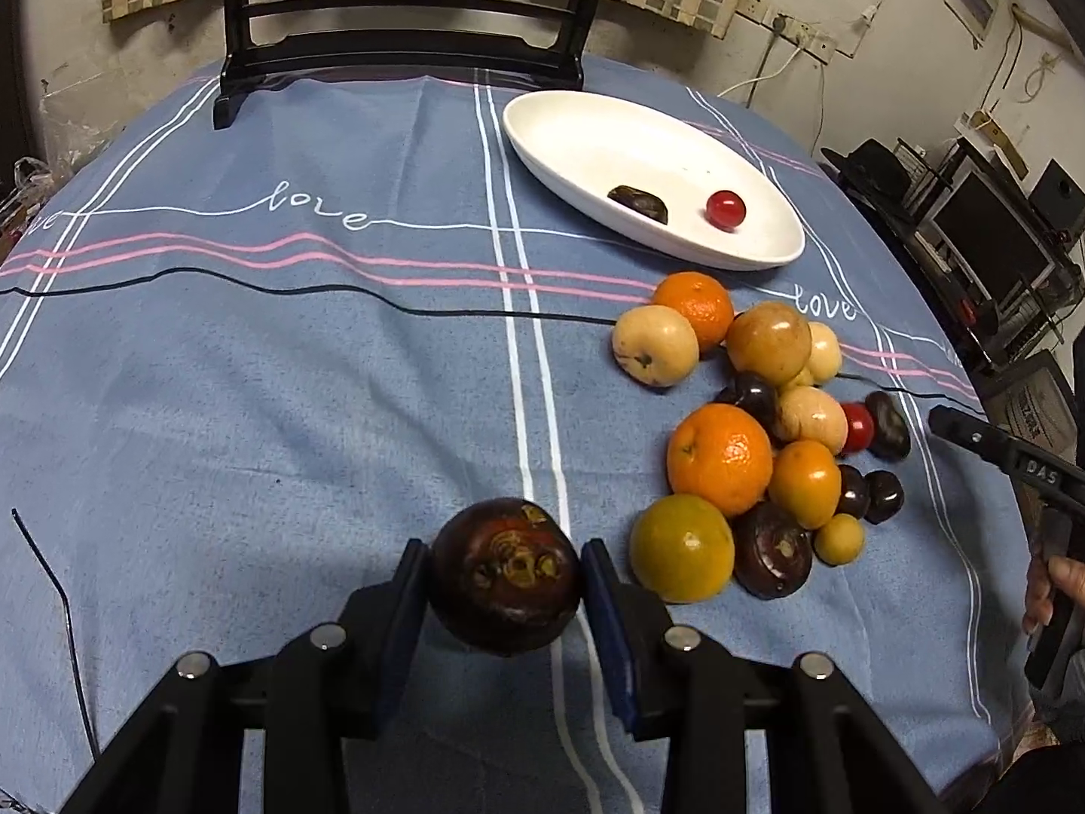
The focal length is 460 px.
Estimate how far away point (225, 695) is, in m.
0.063
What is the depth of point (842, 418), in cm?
19.2
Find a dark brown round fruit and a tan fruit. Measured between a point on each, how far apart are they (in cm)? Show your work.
Dark brown round fruit: at (505, 587), depth ≈ 10.4 cm
Tan fruit: at (655, 346), depth ≈ 19.7 cm
Difference across the image ≈ 10.1 cm
Depth difference = 19.7 - 10.4 = 9.3 cm
Distance = sqrt(difference across the image^2 + depth difference^2) = sqrt(10.1^2 + 9.3^2) = 13.7 cm
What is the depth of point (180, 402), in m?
0.161
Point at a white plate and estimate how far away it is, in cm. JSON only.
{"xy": [585, 145], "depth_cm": 33.3}
